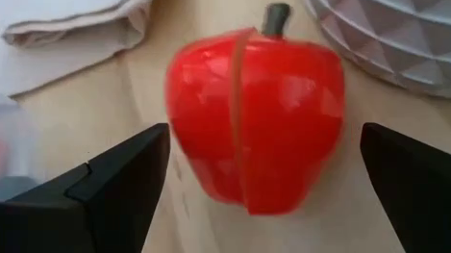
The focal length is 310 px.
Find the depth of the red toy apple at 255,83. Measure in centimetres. about 8.1 centimetres
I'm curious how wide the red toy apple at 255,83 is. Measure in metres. about 0.052 metres
